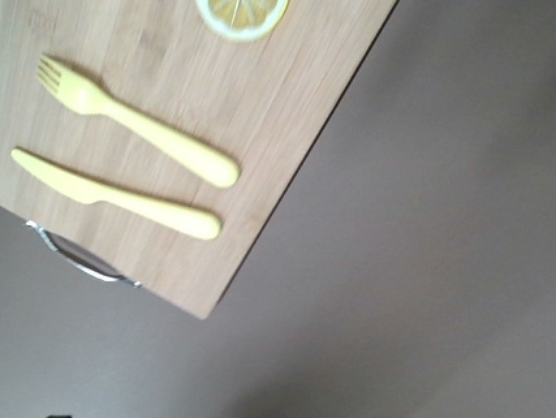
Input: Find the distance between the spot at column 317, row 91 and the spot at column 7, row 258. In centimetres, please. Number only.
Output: 32.9
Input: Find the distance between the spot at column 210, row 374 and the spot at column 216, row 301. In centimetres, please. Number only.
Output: 10.1
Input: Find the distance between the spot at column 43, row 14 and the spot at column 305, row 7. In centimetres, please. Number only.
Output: 17.4
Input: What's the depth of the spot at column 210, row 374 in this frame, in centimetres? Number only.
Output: 46.6
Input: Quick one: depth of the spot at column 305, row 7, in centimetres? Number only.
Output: 30.0
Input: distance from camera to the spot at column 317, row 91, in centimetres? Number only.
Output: 32.0
